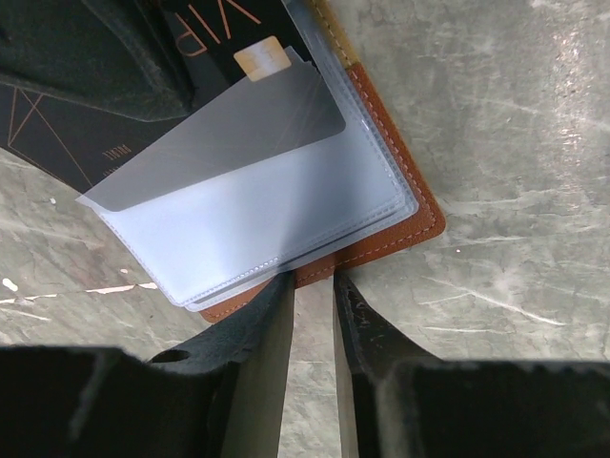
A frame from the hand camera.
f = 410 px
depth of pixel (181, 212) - 13.5 cm
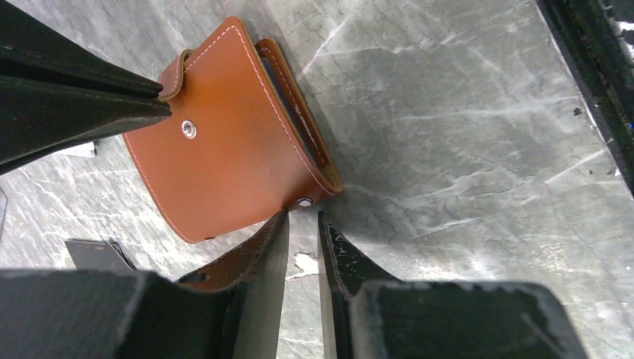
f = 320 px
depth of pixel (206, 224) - 17.1 cm
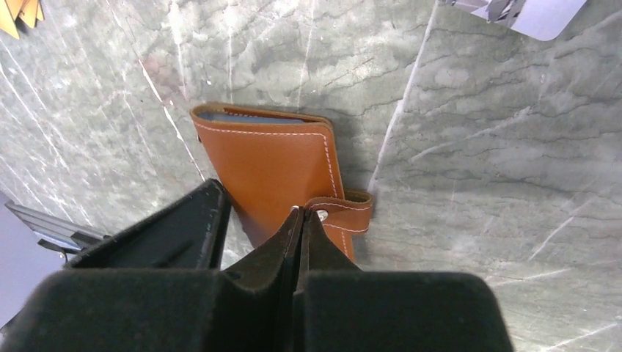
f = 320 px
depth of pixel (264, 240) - 20.9 cm
